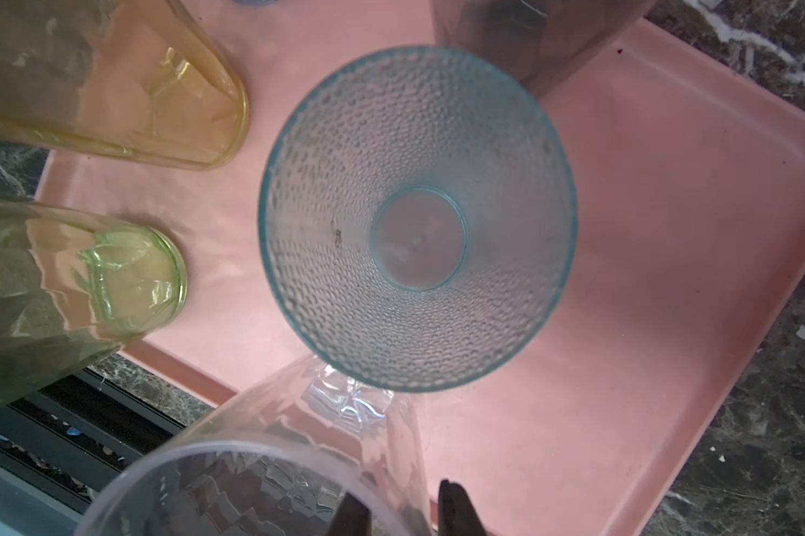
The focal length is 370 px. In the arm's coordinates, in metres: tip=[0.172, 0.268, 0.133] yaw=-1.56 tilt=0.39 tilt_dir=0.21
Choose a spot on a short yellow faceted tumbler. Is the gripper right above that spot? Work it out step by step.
Short yellow faceted tumbler: pixel (50, 52)
Spot straight below the gripper: (414, 369)
Gap right in the image ≈ -0.088 m
Gap up in the image ≈ 0.108 m
Image right, in the arm's axes = (cos(yaw), sin(yaw)) = (cos(-1.56), sin(-1.56)) = (0.011, -1.000)
Image up, in the arm's axes = (-sin(yaw), cos(yaw)) = (1.000, 0.011)
Move = gap right × image right + gap up × image up = -0.088 × (0.011, -1.000) + 0.108 × (1.000, 0.011) = (0.107, 0.089) m
Target = tip + move = (0.172, 0.268) + (0.107, 0.089) = (0.279, 0.357) m
Distance to move = √(0.107² + 0.089²) = 0.139 m
Lined up (within 0.02 m)? 0.139 ≥ 0.02, so no
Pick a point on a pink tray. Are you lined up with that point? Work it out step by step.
Pink tray: pixel (711, 174)
Spot straight below the gripper: (414, 369)
Gap right in the image ≈ 0.156 m
Gap up in the image ≈ 0.101 m
Image right, in the arm's axes = (cos(yaw), sin(yaw)) = (cos(-1.56), sin(-1.56)) = (0.011, -1.000)
Image up, in the arm's axes = (-sin(yaw), cos(yaw)) = (1.000, 0.011)
Move = gap right × image right + gap up × image up = 0.156 × (0.011, -1.000) + 0.101 × (1.000, 0.011) = (0.103, -0.155) m
Target = tip + move = (0.172, 0.268) + (0.103, -0.155) = (0.275, 0.113) m
Distance to move = √(0.103² + (-0.155)²) = 0.186 m
Lined up (within 0.02 m)? 0.186 ≥ 0.02, so no
